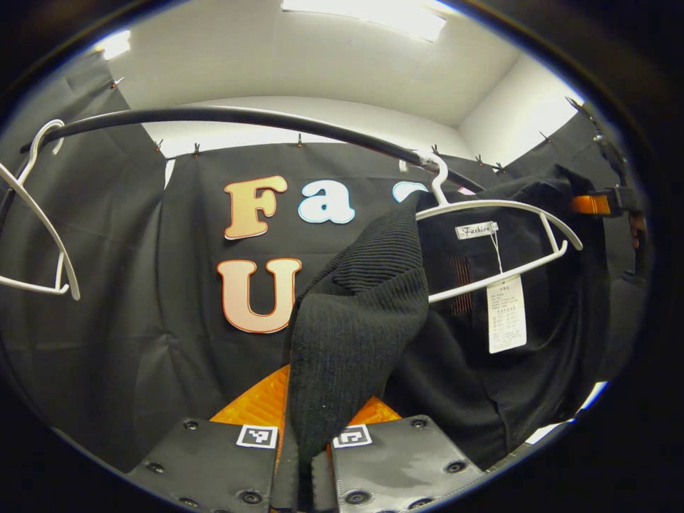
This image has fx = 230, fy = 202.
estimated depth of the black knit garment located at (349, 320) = 0.11 m
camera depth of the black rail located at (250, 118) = 0.17 m
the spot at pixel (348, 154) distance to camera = 1.05 m
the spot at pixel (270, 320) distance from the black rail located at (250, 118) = 0.74 m
